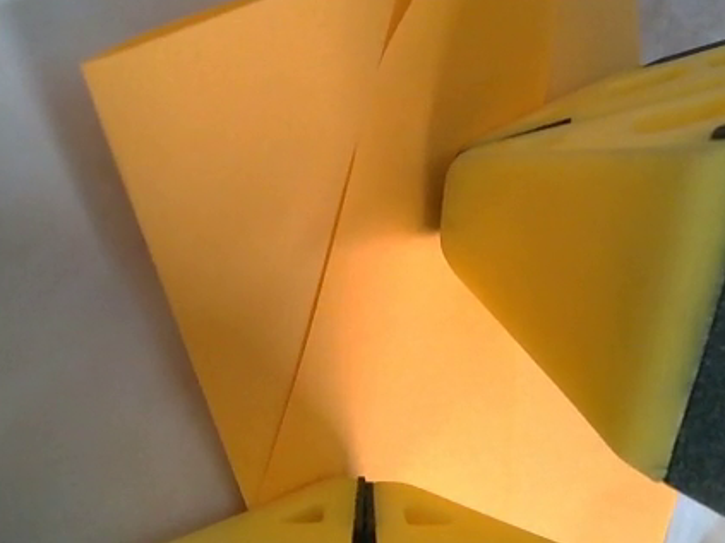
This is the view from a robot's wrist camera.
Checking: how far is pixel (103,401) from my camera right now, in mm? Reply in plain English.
The camera is 68 mm from pixel (103,401).
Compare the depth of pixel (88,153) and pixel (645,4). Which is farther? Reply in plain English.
pixel (645,4)
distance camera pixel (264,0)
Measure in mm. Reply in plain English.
68 mm, roughly.
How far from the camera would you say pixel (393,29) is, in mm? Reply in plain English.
It's roughly 80 mm from the lens.
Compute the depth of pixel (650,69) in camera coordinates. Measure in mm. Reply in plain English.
Pixel (650,69) sits about 103 mm away.
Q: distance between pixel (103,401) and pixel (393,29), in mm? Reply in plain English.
About 53 mm apart.
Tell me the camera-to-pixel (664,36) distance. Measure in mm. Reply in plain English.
About 126 mm from the camera.
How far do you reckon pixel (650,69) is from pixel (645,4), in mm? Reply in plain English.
About 24 mm.
